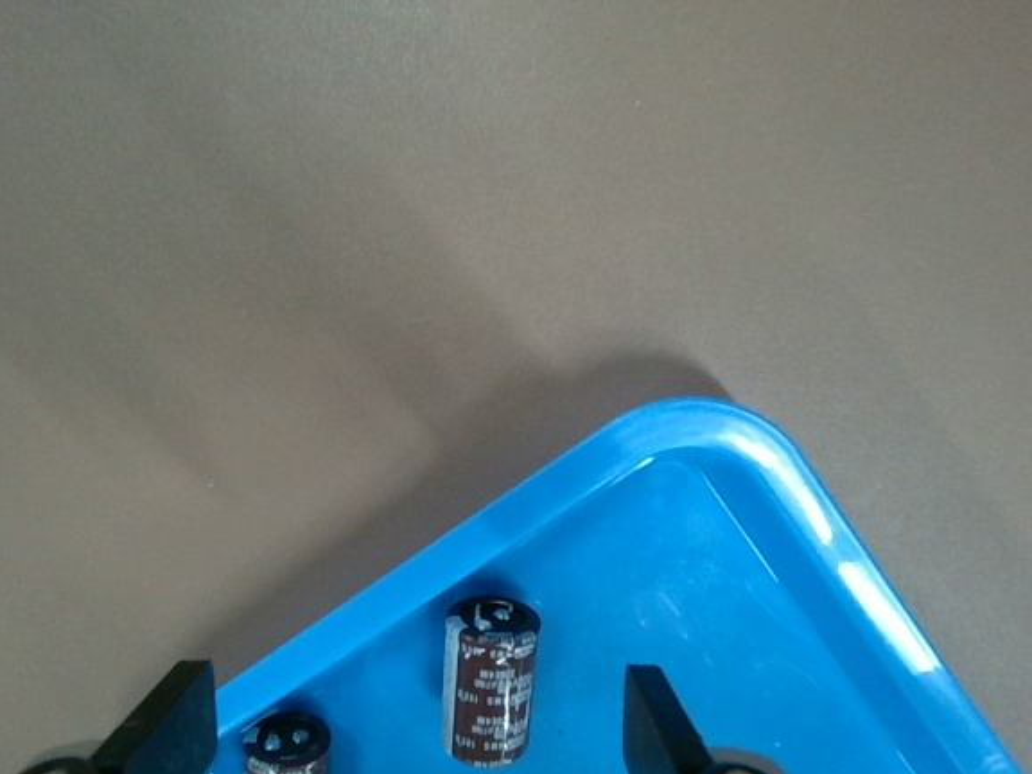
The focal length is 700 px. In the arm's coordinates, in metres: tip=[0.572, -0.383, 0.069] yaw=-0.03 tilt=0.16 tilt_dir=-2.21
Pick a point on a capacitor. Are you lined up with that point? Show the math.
Capacitor: at (490, 629)
Where the gripper would land: (452, 574)
Error right in the picture ~ 0.014 m
Error up in the picture ~ -0.008 m
Picture right, in the arm's axes = (cos(yaw), sin(yaw)) = (cos(-0.03), sin(-0.03)) = (1.000, -0.030)
Picture up, in the arm's axes = (-sin(yaw), cos(yaw)) = (0.030, 1.000)
Move = error right * picture right + error up * picture up = 0.014 * (1.000, -0.030) + (-0.008) * (0.030, 1.000) = (0.014, -0.008) m
Target = tip + move = (0.572, -0.383) + (0.014, -0.008) = (0.586, -0.391) m
Length of the move = sqrt(0.014**2 + (-0.008)**2) = 0.016 m
Lined up (within 0.02 m)? 0.016 < 0.02, so yes
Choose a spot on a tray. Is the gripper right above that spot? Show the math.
Tray: at (682, 546)
Where the gripper would land: (452, 574)
Error right in the picture ~ 0.076 m
Error up in the picture ~ 0.011 m
Picture right, in the arm's axes = (cos(yaw), sin(yaw)) = (cos(-0.03), sin(-0.03)) = (1.000, -0.030)
Picture up, in the arm's axes = (-sin(yaw), cos(yaw)) = (0.030, 1.000)
Move = error right * picture right + error up * picture up = 0.076 * (1.000, -0.030) + 0.011 * (0.030, 1.000) = (0.076, 0.009) m
Target = tip + move = (0.572, -0.383) + (0.076, 0.009) = (0.648, -0.374) m
Length of the move = sqrt(0.076**2 + 0.009**2) = 0.077 m
Lined up (within 0.02 m)? 0.077 >= 0.02, so no
